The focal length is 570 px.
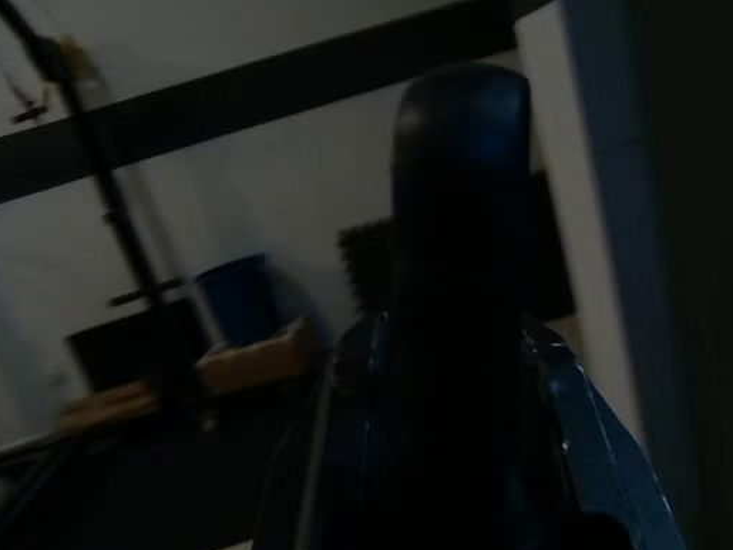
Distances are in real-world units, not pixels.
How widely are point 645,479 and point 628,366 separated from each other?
2.430ft

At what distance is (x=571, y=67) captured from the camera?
2.008ft

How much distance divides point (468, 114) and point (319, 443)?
43 mm

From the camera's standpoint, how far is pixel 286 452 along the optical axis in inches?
2.80

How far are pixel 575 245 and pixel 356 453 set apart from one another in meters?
0.77

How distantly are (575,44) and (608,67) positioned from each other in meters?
0.05

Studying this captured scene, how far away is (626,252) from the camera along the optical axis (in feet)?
2.22

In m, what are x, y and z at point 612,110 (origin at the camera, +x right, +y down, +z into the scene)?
(0.282, -0.187, 0.623)

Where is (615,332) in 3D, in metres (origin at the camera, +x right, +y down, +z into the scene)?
(0.332, 0.077, 0.733)

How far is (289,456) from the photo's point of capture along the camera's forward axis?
0.07 metres

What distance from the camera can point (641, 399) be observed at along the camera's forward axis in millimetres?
735

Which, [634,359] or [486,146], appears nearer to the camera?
[486,146]

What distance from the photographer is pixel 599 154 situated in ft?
2.10

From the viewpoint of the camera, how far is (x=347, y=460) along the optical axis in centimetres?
6.7

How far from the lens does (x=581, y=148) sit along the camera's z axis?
2.180ft

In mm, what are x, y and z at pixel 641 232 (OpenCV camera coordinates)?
(337, -51, 669)

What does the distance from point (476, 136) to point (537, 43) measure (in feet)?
2.26

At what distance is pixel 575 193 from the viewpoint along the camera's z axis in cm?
71.4

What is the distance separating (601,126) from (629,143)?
41mm
